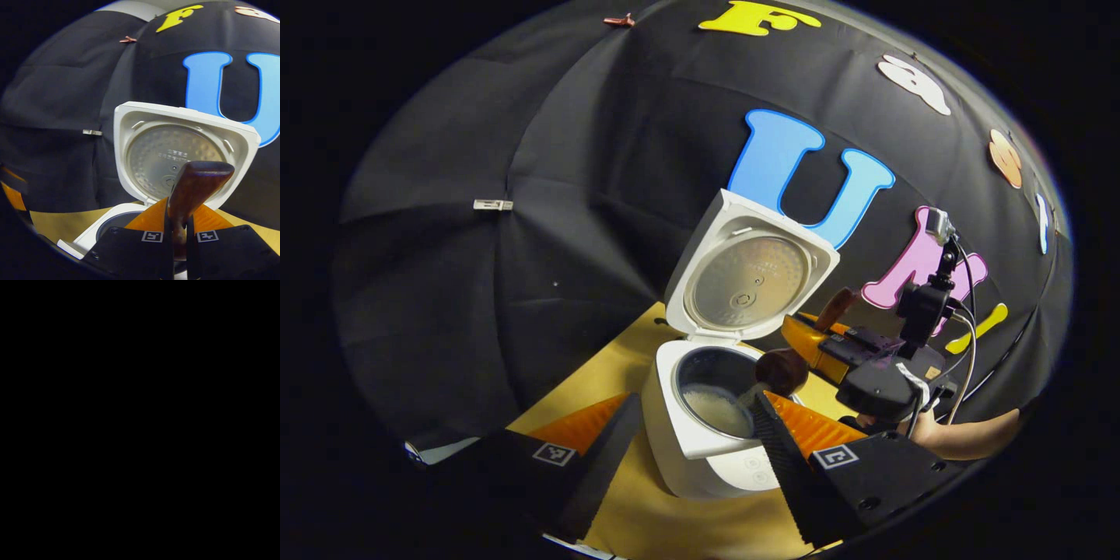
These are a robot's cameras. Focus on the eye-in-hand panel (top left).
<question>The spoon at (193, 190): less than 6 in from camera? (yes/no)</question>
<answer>yes</answer>
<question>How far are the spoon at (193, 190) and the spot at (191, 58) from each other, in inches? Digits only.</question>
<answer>18.1</answer>
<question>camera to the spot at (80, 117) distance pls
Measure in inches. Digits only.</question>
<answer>29.4</answer>
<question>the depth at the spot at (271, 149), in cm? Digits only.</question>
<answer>17.1</answer>
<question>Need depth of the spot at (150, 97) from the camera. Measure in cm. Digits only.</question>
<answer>53.8</answer>
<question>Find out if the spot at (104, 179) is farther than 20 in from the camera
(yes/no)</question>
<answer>yes</answer>
